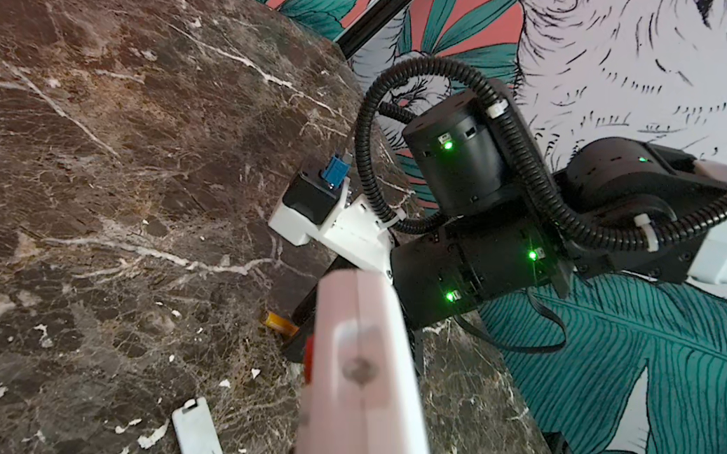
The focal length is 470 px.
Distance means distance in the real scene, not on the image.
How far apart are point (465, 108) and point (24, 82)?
0.940 feet

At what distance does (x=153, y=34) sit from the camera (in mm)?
434

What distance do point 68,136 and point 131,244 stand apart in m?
0.082

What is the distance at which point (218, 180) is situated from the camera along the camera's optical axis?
1.346 ft

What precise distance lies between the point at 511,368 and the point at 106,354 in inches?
26.13

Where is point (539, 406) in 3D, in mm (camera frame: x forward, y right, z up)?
(771, 278, -264)

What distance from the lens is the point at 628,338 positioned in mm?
704

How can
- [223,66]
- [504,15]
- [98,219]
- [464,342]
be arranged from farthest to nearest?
[504,15], [464,342], [223,66], [98,219]

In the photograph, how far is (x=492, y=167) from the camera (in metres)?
0.279

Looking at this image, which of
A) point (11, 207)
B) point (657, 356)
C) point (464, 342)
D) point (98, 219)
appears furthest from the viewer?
point (657, 356)

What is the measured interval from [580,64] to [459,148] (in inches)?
21.95

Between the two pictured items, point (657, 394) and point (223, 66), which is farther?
point (657, 394)

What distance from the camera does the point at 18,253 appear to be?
0.253 m

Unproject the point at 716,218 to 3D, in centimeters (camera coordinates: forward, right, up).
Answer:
(24.6, 18.2, 0.5)

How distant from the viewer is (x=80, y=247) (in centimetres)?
28.3

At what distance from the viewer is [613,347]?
715 millimetres

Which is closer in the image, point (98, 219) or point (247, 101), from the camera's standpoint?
point (98, 219)

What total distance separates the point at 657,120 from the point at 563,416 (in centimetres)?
43.8

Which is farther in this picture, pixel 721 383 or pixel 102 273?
pixel 721 383

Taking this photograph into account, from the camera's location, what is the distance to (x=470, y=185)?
282 millimetres

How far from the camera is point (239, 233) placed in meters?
0.399

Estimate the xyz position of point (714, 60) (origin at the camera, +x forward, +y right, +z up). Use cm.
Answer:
(63.5, 47.3, 21.2)

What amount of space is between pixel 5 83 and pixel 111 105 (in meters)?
0.069
